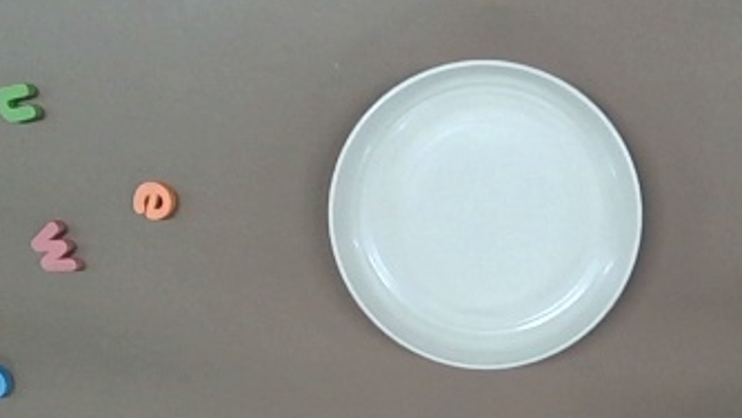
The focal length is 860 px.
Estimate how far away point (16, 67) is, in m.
0.566
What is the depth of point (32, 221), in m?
0.589
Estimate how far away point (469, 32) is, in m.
0.544
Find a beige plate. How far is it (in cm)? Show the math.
Position in the image: (485, 212)
Edge pixels: (327, 215), (643, 215)
Apparent size = 643 - 327 = 316 px
True size ≈ 20.1 cm
Depth = focal length * true size / apparent size = 860 * 20.1 / 316 = 54.7 cm
